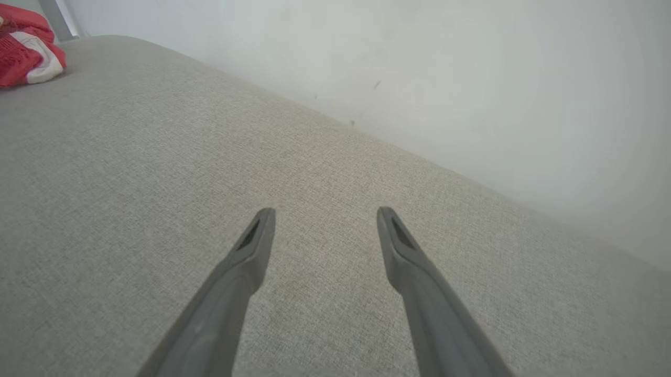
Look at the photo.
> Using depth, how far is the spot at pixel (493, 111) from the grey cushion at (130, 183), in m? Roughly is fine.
0.45 m.
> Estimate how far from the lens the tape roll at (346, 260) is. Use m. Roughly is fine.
This photo doesn't show any tape roll.
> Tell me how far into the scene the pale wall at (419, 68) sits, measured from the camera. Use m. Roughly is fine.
0.40 m.
